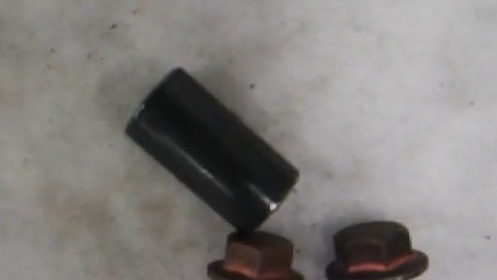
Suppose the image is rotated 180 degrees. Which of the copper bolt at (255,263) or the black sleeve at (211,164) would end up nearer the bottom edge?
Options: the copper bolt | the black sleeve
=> the black sleeve
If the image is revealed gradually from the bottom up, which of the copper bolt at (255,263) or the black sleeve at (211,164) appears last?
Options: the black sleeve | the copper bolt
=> the black sleeve
